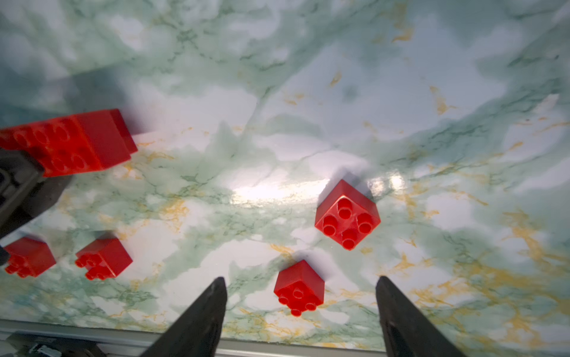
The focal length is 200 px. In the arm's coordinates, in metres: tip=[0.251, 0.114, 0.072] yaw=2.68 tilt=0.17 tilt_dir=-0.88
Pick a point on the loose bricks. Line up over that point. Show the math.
Loose bricks: at (298, 287)
Going straight down, the gripper lands at: (308, 213)
Gap right in the picture ≈ -0.004 m
Gap up in the picture ≈ -0.055 m
Picture right, in the arm's axes = (cos(yaw), sin(yaw)) = (cos(2.68), sin(2.68)) = (-0.895, 0.445)
Picture up, in the arm's axes = (-sin(yaw), cos(yaw)) = (-0.445, -0.895)
Move = gap right · picture right + gap up · picture up = -0.004 · (-0.895, 0.445) + (-0.055) · (-0.445, -0.895) = (0.028, 0.047) m
Target = tip + move = (0.251, 0.114) + (0.028, 0.047) = (0.279, 0.161) m
Distance to move = √(0.028² + 0.047²) = 0.055 m
Lined up before moving (within 0.02 m)? 0.055 ≥ 0.02, so no
